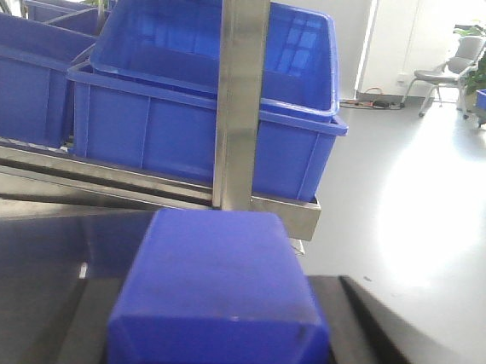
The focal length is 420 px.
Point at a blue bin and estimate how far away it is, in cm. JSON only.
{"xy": [217, 326], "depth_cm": 7.5}
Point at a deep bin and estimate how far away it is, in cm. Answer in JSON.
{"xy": [132, 124], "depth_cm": 70.7}
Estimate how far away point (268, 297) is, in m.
0.081
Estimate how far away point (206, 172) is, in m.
0.755
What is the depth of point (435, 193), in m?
2.654
